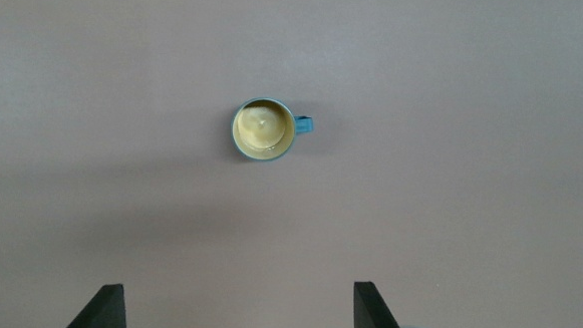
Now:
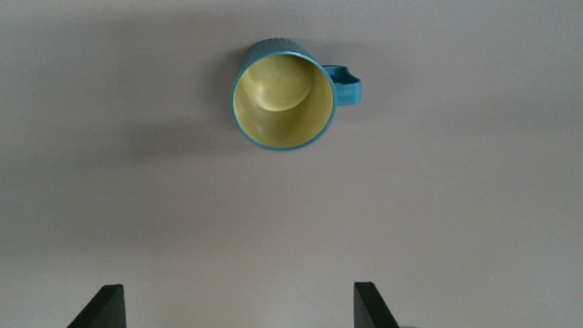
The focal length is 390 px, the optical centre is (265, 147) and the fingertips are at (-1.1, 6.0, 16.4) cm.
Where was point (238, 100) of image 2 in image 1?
[235, 134]
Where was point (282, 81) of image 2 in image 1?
[265, 128]
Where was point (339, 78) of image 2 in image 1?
[299, 118]
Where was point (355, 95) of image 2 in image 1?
[309, 126]
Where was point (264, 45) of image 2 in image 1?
[251, 101]
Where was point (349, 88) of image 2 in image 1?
[304, 121]
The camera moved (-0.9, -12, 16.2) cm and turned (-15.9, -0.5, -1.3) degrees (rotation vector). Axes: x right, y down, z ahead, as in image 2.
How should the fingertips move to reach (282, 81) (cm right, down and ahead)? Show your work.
Match in image 1: (265, 128)
Lens distortion: small
With the camera's turn undone = (265, 128) rotated by (15.9, 0.5, 1.3) degrees = (270, 15)
Parallax in y = 15 - 81 = -66 px
Pixels from centre = 15 - 147 = -132 px
Depth = (focal length * move down - pixels from centre * move ahead) / parallax = (390 * (-12) - (-132) * 16.2) / (-66) = (-4680 - (-2138.4)) / (-66) = -2541.6 / (-66) = 38.5 cm
Right of the camera = (x - centre x) * depth / focal length = (282 - 265) * 38.5 / 390 = 1.7 cm
Down from the camera = (y - centre y) * depth / focal length = (81 - 147) * 38.5 / 390 = -6.5 cm
Offset = (right, down, depth) - fingertips = (1.7, -6.5, 38.5) - (-1.1, 6.0, 16.4) = (2.8, -12.5, 22.1) cm
Is that point where the fingertips would close? no
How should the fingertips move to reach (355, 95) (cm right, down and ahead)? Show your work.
Match in image 1: (309, 126)
Lens distortion: small
With the camera's turn undone = (309, 126) rotated by (15.9, 0.5, 1.3) degrees = (317, 14)
Parallax in y = 14 - 95 = -81 px
Pixels from centre = 14 - 147 = -133 px
Depth = (focal length * move down - pixels from centre * move ahead) / parallax = (390 * (-12) - (-133) * 16.2) / (-81) = (-4680 - (-2154.6)) / (-81) = -2525.4 / (-81) = 31.2 cm
Right of the camera = (x - centre x) * depth / focal length = (355 - 265) * 31.2 / 390 = 7.2 cm
Down from the camera = (y - centre y) * depth / focal length = (95 - 147) * 31.2 / 390 = -4.2 cm
Offset = (right, down, depth) - fingertips = (7.2, -4.2, 31.2) - (-1.1, 6.0, 16.4) = (8.3, -10.2, 14.8) cm
Is that point where the fingertips would close? no
